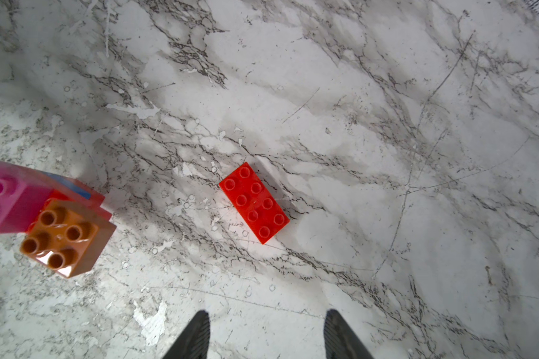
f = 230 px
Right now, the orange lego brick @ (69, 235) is 129 millimeters from the gripper tips.
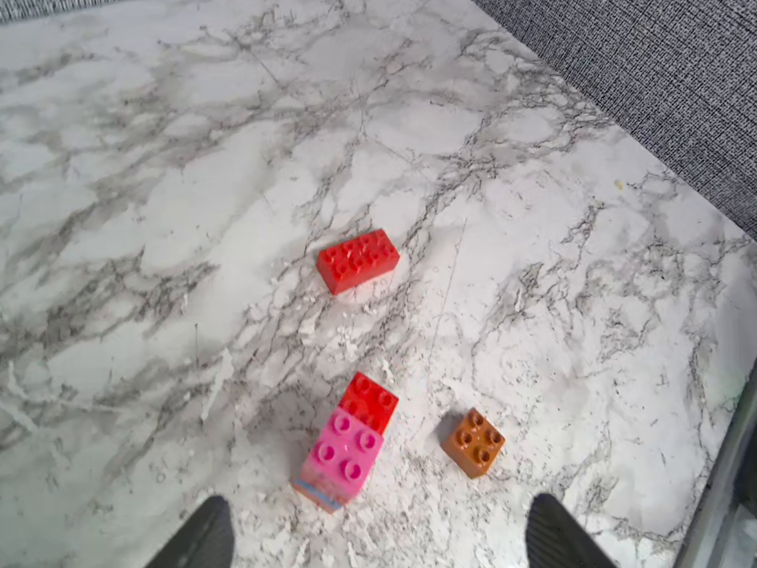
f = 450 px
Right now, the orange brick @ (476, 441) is 235 millimeters from the gripper tips.
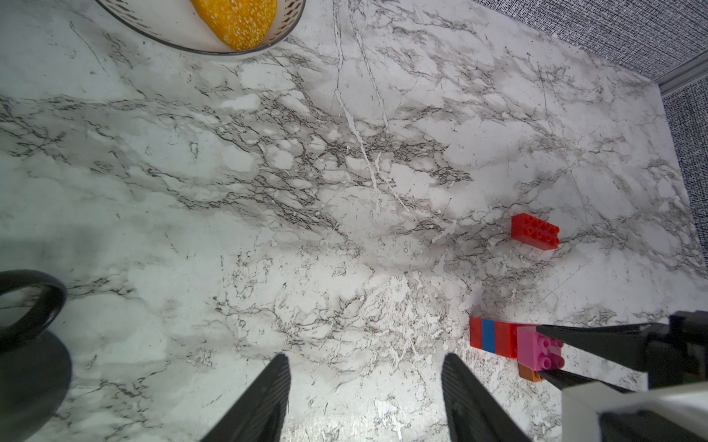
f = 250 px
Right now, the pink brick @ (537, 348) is 198 millimeters from the gripper tips.
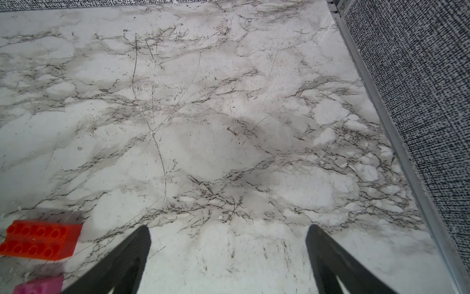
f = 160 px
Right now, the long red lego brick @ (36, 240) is 230 millimeters from the gripper tips.
